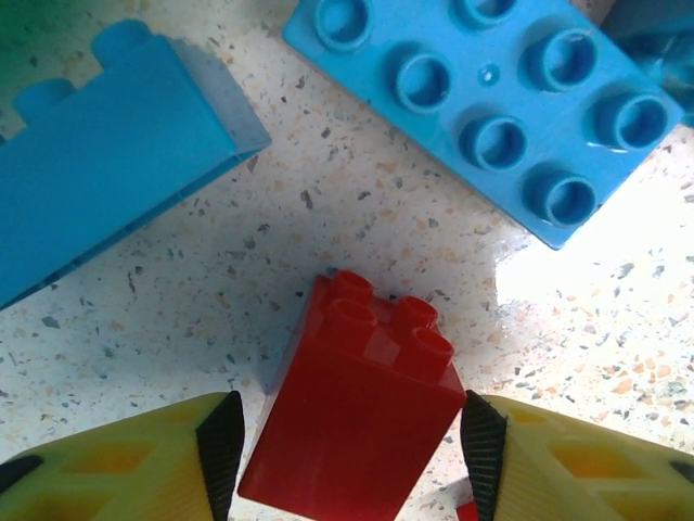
In camera coordinates, the red brick near [352, 418] has a depth of 8 cm.
Straight-line distance, the red brick near [352, 418] to the surface at [126, 114]: 6 cm.
The surface at [607, 308] lies at roughly 10 cm from the camera.
The depth of the surface at [215, 467] is 8 cm.
From the viewpoint of this photo, the surface at [88, 391] is 11 cm away.
